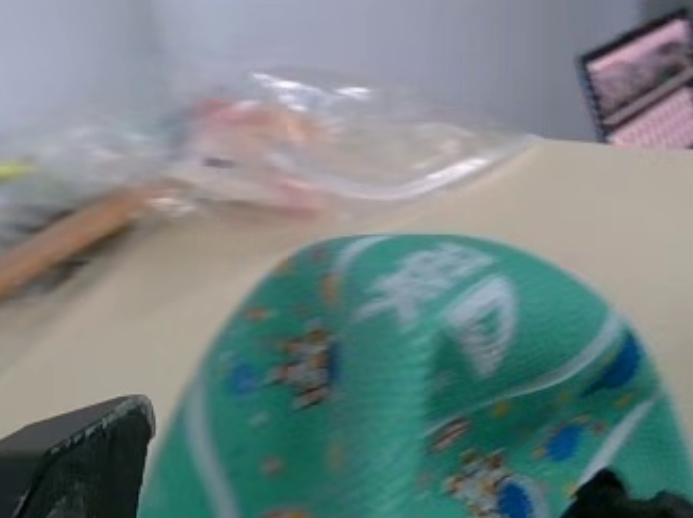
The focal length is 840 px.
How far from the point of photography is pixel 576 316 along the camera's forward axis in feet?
0.692

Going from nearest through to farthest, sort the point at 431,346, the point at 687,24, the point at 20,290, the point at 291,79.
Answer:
the point at 431,346, the point at 20,290, the point at 291,79, the point at 687,24

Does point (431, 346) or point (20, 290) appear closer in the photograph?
point (431, 346)

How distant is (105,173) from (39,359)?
0.175m

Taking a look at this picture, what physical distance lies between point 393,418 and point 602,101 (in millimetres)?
824

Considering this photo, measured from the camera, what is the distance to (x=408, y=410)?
154 millimetres

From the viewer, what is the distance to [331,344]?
172mm

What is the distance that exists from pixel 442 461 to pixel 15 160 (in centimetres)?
55.7

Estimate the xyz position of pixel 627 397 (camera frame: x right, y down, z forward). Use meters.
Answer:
(0.075, 0.037, 0.221)

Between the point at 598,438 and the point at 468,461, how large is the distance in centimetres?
4.6

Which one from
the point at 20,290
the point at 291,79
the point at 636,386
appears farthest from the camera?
the point at 291,79

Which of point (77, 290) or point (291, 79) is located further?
point (291, 79)

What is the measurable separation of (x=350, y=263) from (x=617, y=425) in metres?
0.088

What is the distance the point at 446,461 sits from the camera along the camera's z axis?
17.9cm

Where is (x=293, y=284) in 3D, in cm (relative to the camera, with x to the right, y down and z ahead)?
(-1.2, 0.6, 19.3)

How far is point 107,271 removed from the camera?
0.543m

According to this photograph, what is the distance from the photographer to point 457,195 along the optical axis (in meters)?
0.619

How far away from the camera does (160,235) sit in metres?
0.584

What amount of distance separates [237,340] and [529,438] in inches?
2.87

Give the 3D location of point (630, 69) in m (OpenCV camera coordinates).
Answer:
(0.309, -0.205, 0.930)

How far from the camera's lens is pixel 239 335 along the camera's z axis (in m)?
0.200

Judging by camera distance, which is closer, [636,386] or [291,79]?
[636,386]

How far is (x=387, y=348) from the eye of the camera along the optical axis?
15.7cm
